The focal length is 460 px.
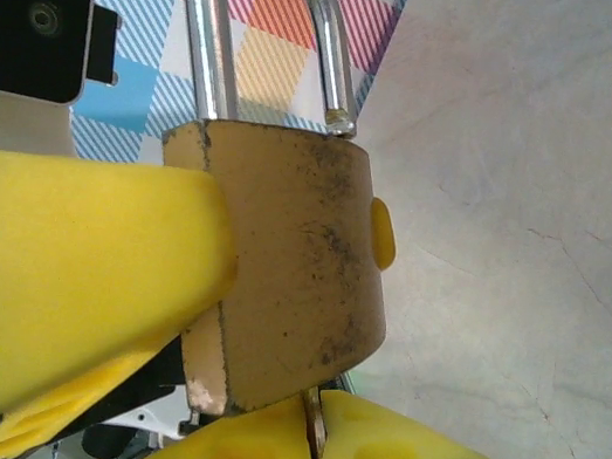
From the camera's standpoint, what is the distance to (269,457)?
70 mm

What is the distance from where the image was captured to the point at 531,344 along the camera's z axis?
0.905 feet

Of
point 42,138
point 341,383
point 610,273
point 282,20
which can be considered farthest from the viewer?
point 282,20

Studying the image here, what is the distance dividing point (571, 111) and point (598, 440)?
0.631ft

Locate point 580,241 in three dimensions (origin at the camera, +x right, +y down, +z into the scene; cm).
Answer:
(15.8, 0.7, 26.2)

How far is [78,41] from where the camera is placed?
12.8 cm

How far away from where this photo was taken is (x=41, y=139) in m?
0.12

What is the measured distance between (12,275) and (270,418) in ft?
0.15

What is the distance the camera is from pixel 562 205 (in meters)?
0.28

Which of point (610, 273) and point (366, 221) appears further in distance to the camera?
point (610, 273)

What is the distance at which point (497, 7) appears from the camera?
1.256 feet

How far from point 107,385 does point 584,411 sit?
0.25m

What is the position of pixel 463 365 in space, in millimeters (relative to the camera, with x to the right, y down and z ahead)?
(113, 97, 324)

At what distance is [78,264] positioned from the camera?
5.3 cm

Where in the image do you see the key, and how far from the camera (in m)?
(314, 409), 0.079 m

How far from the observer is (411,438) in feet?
0.23

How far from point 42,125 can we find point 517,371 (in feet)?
0.92

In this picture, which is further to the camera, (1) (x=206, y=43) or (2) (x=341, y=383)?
(2) (x=341, y=383)
